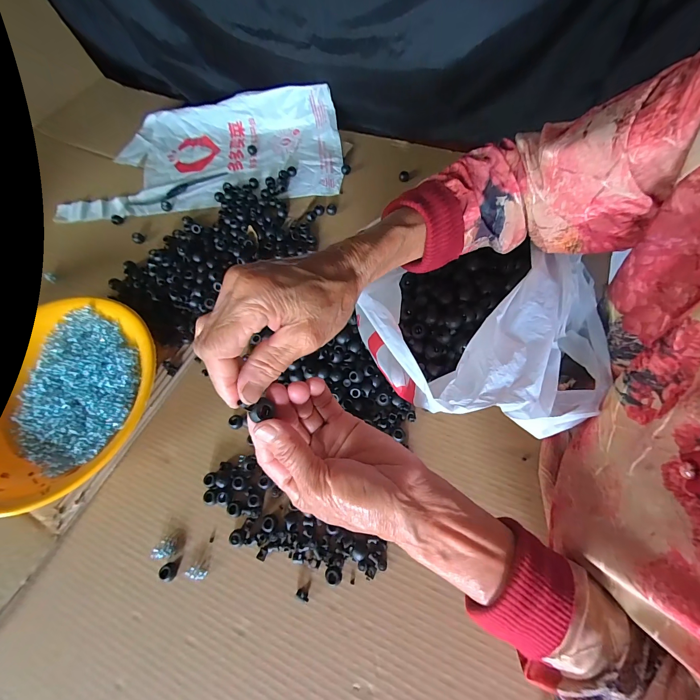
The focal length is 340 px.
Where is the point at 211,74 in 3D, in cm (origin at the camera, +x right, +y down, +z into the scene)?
(-26.3, -52.3, 63.8)

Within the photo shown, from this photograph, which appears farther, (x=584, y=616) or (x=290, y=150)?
(x=290, y=150)

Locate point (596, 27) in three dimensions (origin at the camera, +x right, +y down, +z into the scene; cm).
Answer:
(28.5, -37.3, 38.9)

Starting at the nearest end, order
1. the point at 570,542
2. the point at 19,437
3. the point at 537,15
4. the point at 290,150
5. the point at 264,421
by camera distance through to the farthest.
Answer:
the point at 264,421 < the point at 570,542 < the point at 19,437 < the point at 537,15 < the point at 290,150

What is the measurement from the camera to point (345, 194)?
0.54m

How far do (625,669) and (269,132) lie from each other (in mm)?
772

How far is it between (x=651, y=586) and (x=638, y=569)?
0.01 meters

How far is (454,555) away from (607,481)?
0.466ft

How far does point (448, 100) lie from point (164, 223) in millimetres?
479

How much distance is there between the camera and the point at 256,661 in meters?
0.29

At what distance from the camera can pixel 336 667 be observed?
28.3 cm

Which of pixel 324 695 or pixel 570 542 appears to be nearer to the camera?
pixel 570 542

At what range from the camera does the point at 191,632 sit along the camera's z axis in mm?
301

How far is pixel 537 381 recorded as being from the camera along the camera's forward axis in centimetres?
25.4

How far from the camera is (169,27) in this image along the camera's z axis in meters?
0.59

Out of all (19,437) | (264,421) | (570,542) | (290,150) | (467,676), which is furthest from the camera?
(290,150)

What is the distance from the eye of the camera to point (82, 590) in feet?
1.05

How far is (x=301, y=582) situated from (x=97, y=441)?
0.824 ft

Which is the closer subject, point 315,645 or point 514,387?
point 514,387

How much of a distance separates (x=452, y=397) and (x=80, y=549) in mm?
392

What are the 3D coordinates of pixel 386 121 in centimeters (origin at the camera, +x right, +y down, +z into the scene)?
(6.3, -39.1, 57.5)

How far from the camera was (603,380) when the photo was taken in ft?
0.96

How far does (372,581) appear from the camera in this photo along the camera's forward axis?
307mm
